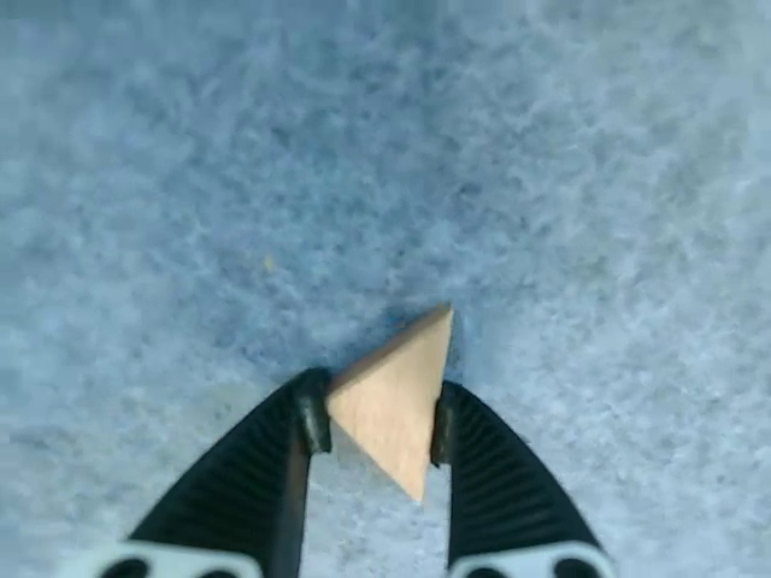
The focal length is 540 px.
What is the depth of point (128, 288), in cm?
10.9
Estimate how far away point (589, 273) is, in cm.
10.7
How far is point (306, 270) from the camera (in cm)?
10.7
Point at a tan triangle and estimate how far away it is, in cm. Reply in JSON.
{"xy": [381, 400], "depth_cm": 10.8}
